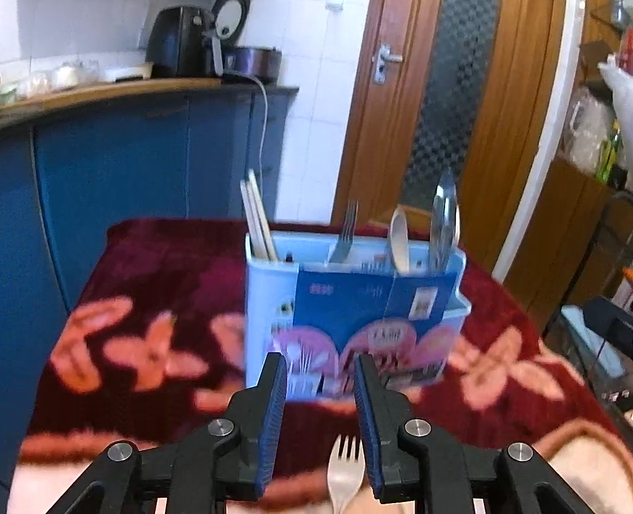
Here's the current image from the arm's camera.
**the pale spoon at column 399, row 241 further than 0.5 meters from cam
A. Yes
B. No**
B

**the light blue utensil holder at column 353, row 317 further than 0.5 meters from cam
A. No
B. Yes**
A

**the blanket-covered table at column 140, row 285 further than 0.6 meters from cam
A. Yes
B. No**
B

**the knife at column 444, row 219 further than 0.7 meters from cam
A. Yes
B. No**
B

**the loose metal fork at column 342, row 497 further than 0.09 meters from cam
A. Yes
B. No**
A

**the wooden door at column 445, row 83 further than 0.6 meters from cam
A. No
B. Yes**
B

